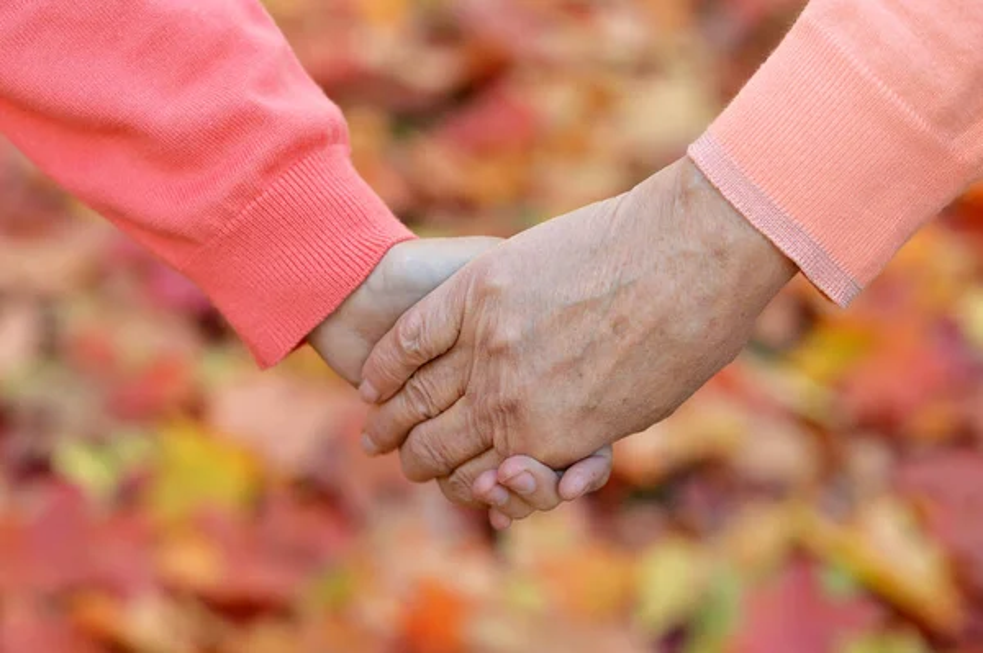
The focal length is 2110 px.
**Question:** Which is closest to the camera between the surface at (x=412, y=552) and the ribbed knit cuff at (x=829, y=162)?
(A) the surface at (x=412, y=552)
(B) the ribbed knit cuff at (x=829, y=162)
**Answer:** (B) the ribbed knit cuff at (x=829, y=162)

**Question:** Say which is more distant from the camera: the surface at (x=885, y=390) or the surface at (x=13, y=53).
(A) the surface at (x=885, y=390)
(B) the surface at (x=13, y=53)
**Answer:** (A) the surface at (x=885, y=390)

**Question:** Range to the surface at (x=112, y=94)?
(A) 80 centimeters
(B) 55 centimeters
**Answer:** (A) 80 centimeters

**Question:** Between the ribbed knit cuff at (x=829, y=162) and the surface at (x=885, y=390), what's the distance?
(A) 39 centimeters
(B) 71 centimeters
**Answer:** (A) 39 centimeters

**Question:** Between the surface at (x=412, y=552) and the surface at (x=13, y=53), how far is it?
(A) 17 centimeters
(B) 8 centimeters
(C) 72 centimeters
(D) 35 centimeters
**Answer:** (D) 35 centimeters

